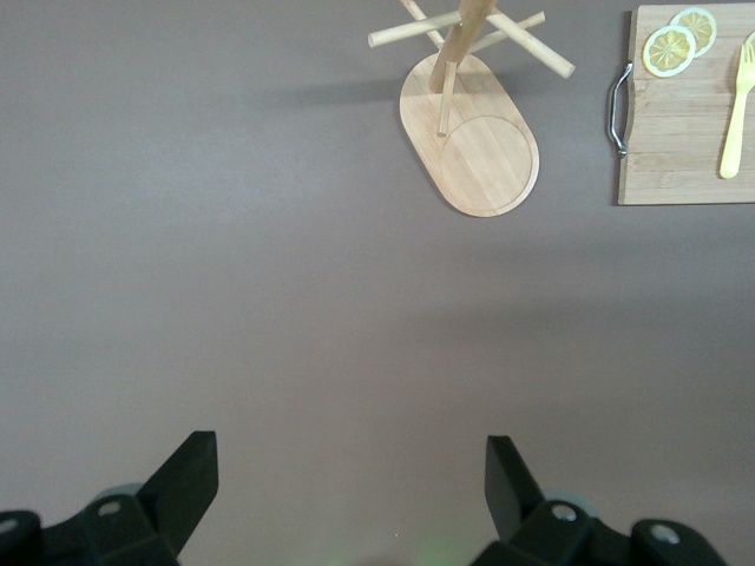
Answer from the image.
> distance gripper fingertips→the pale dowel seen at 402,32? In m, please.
0.31 m.
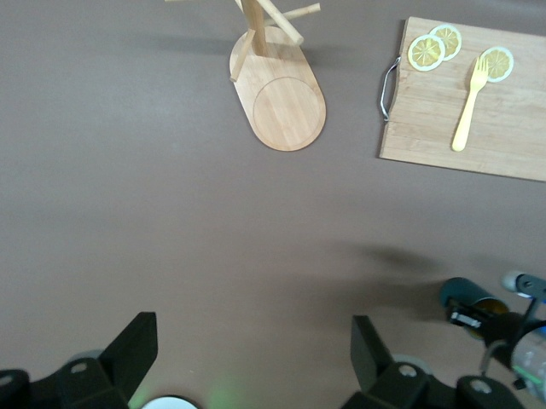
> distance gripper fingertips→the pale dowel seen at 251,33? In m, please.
0.41 m.
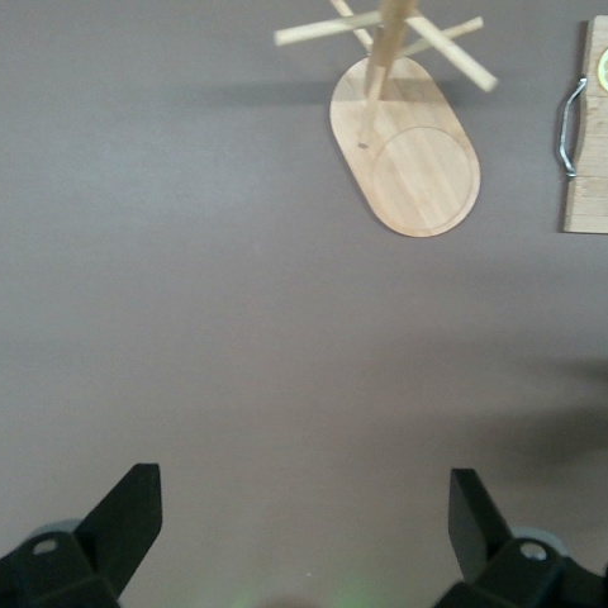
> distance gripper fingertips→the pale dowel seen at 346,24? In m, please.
0.31 m.
